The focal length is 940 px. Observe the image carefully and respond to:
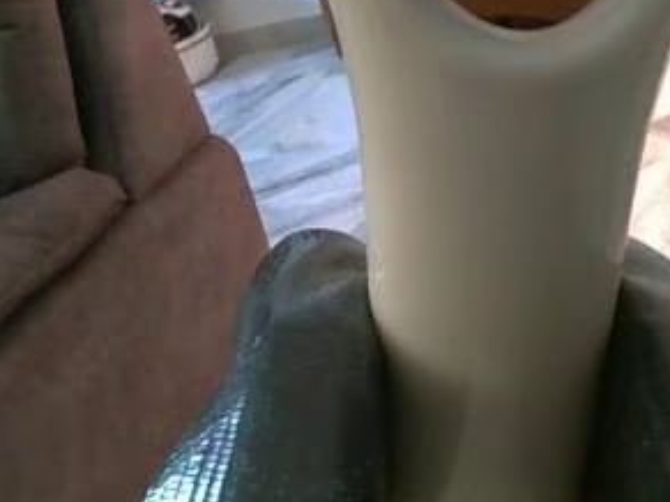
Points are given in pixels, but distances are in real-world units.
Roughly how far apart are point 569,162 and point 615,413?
2.3 cm

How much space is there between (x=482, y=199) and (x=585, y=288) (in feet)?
0.039

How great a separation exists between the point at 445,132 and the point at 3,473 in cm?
93.6

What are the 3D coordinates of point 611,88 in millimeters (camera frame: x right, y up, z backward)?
(19, 11, -63)

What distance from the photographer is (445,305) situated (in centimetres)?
7.3

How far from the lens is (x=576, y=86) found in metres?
0.061

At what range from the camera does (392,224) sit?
0.074m

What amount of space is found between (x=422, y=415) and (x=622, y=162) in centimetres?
2.7

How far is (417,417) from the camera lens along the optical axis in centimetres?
8.0

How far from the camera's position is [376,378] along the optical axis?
0.251 feet

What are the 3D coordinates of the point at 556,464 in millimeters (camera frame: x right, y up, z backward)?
(20, -19, -82)

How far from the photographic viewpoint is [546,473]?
0.083 metres

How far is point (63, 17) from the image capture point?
1049 mm

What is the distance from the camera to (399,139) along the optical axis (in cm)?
6.8

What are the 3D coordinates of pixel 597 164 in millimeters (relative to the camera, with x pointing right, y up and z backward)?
(19, 6, -66)

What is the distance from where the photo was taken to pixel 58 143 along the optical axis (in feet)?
3.395
